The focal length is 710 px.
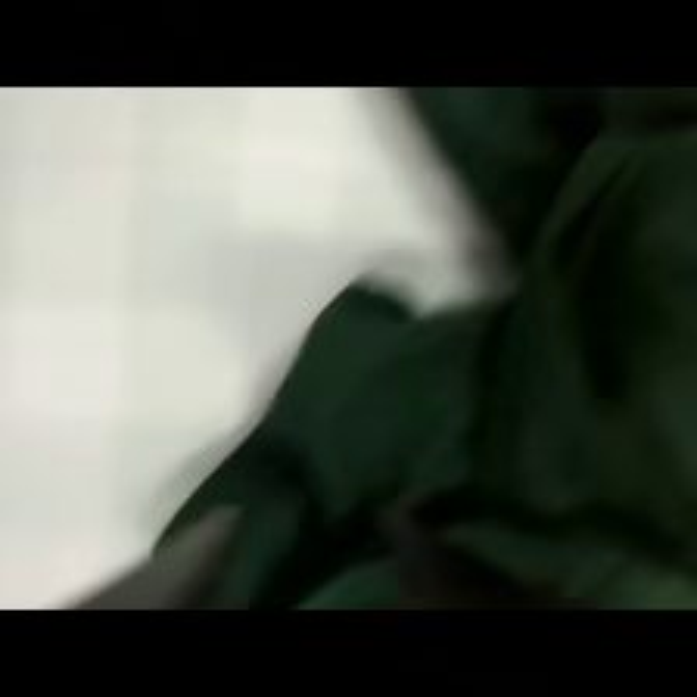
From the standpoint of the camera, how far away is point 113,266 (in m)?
0.27

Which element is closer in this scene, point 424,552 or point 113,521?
point 424,552

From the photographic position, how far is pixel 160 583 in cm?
14.2

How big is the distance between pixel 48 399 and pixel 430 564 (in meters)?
0.17

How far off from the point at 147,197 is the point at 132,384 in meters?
0.07

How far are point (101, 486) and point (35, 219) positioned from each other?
10.3cm

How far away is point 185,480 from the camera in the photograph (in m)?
0.28

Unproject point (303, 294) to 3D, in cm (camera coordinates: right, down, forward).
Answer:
(0.0, -3.8, 28.7)

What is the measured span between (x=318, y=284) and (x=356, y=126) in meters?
0.06

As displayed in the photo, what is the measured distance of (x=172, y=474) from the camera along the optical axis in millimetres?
282

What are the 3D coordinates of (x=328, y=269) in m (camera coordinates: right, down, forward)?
(0.010, -0.048, 0.288)

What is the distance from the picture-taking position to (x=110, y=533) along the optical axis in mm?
279

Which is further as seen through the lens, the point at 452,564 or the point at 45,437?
the point at 45,437

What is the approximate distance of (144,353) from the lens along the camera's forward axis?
10.85 inches

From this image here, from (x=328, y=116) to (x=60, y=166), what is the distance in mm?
104

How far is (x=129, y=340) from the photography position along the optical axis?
274 mm

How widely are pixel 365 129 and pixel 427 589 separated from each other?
7.70 inches

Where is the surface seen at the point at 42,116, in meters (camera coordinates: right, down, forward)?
(-0.094, -0.098, 0.258)

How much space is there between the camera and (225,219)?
0.910 feet

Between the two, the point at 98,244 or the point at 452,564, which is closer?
the point at 452,564

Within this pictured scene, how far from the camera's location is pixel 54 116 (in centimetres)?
25.9
